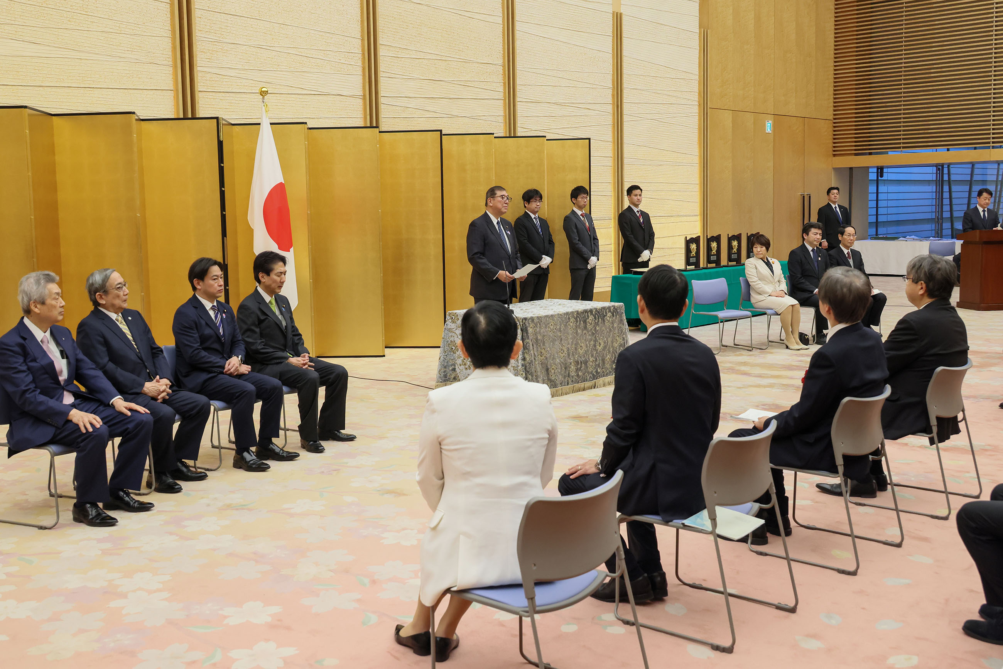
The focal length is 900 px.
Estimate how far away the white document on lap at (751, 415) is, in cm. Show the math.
Edge pixels: (731, 416), (776, 413)
Physical span ≈ 19.4 cm
Apparent span = √((776 - 731)² + (416 - 413)²) = 45 px
Depth = focal length · physical span / apparent span = 900 · 19.4 / 45 = 388.0 cm
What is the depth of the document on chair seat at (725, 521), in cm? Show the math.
Edge pixels: (682, 521), (763, 521)
Physical span ≈ 26.7 cm
Apparent span = 763 - 682 = 81 px
Depth = focal length · physical span / apparent span = 900 · 26.7 / 81 = 296.7 cm
